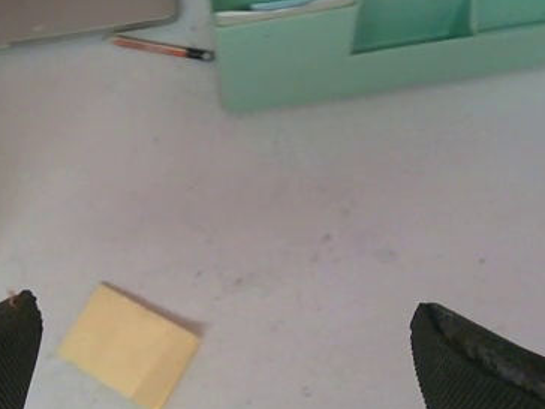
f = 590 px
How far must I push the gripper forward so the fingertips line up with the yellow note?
~0.099 m
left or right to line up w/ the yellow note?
left
